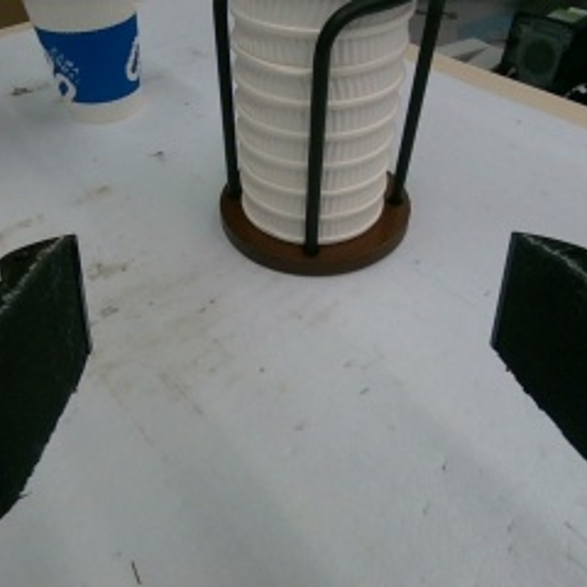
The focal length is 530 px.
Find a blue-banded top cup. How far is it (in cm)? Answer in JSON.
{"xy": [86, 30], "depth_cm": 34.6}
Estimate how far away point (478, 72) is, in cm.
44.2
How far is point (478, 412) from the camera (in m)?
0.215
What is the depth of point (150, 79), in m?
0.449
